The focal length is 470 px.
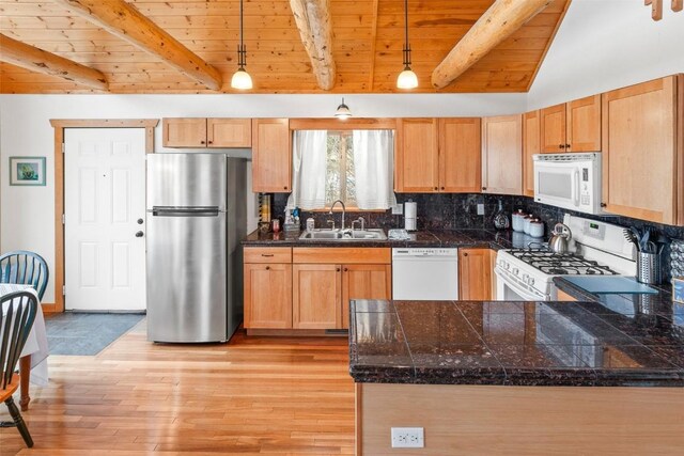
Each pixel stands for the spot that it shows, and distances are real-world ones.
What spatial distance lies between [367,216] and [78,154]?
3.19 meters

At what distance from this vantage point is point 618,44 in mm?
3232

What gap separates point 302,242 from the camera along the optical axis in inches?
169

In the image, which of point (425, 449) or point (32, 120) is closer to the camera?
point (425, 449)

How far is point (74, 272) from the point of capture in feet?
16.8

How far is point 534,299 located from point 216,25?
11.4ft

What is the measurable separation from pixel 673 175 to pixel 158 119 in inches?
180

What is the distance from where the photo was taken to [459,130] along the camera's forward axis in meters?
4.62

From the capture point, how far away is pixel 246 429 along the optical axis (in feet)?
9.23

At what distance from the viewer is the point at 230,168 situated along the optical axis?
424 cm

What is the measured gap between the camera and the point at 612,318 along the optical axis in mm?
2016

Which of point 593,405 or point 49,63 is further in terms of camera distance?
point 49,63

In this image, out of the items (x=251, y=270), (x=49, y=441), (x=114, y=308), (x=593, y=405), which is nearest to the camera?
(x=593, y=405)

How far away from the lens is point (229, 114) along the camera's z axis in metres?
4.95

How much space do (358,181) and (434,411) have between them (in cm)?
357

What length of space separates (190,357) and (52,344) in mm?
1318

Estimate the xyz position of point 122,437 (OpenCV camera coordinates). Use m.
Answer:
(-1.28, 1.22, 2.73)

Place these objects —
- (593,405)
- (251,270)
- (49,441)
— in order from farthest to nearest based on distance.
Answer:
(251,270), (49,441), (593,405)

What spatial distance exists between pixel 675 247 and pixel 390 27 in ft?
9.31

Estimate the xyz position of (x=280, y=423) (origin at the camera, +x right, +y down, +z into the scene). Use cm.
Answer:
(-38, 120, 288)

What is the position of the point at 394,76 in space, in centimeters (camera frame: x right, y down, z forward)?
(53, -153, 473)

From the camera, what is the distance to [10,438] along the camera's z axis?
2705mm

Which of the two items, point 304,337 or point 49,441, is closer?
point 49,441
